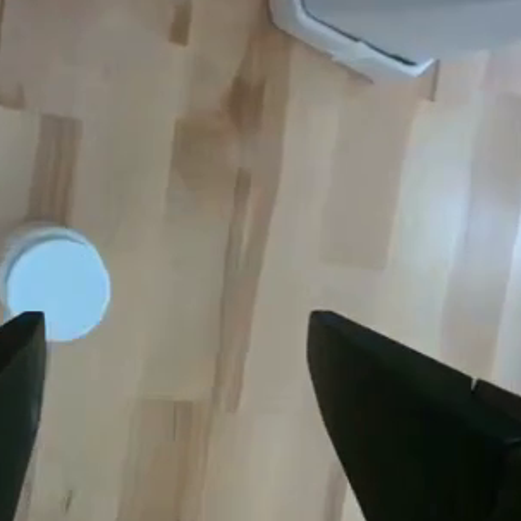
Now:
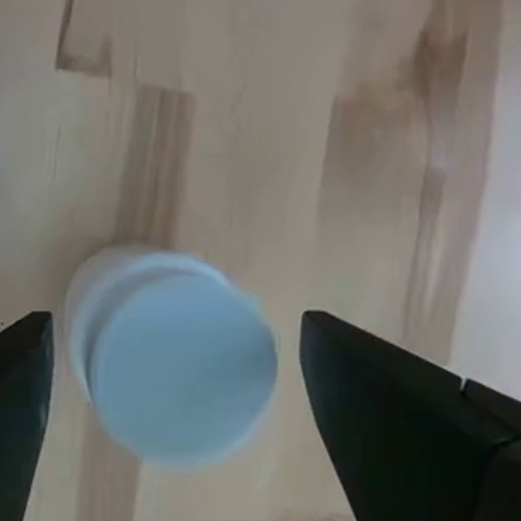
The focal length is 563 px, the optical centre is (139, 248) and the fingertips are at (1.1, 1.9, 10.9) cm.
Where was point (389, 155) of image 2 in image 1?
[214, 160]
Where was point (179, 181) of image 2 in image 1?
[71, 178]
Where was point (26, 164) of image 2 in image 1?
out of view
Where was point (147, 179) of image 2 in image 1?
[49, 178]
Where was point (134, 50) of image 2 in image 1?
[41, 90]
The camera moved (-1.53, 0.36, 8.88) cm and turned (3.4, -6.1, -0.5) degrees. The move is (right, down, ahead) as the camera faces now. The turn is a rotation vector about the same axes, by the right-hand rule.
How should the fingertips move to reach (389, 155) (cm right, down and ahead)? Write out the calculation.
Match in image 1: (214, 160)
Lens distortion: small
Corrected for the turn = (214, 160) rotated by (-3.4, 6.1, 0.5) degrees = (276, 193)
Shift in x = 276 - 389 = -113 px
Pixels from centre = 276 - 139 = 137 px
Depth = (focal length · move right - pixels from centre · move ahead) / shift = (563 · (-1.53) - 137 · 8.88) / (-113) = (-861.39 - 1216.56) / (-113) = -2077.95 / (-113) = 18.4 cm
Right of the camera = (x - centre x) · depth / focal length = (389 - 139) · 18.4 / 563 = 8.2 cm
Down from the camera = (y - centre y) · depth / focal length = (155 - 248) · 18.4 / 563 = -3.0 cm
From the fingertips = (right, down, depth) - fingertips = (8.2, -3.0, 18.4) - (1.1, 1.9, 10.9) = (7.1, -4.9, 7.5) cm
Would the fingertips close on that exact spot? no
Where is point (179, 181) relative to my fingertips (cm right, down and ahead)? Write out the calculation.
Match in image 1: (71, 178)
Lens distortion: small
Corrected for the turn = (71, 178) rotated by (-3.4, 6.1, 0.5) degrees = (132, 212)
Shift in x = 132 - 179 = -47 px
Pixels from centre = 132 - 139 = -7 px
Depth = (focal length · move right - pixels from centre · move ahead) / shift = (563 · (-1.53) - (-7) · 8.88) / (-47) = (-861.39 - (-62.16)) / (-47) = -799.23 / (-47) = 17.0 cm
Right of the camera = (x - centre x) · depth / focal length = (179 - 139) · 17.0 / 563 = 1.2 cm
Down from the camera = (y - centre y) · depth / focal length = (181 - 248) · 17.0 / 563 = -2.0 cm
From the fingertips = (right, down, depth) - fingertips = (1.2, -2.0, 17.0) - (1.1, 1.9, 10.9) = (0.1, -3.9, 6.1) cm
Would the fingertips close on that exact spot? no
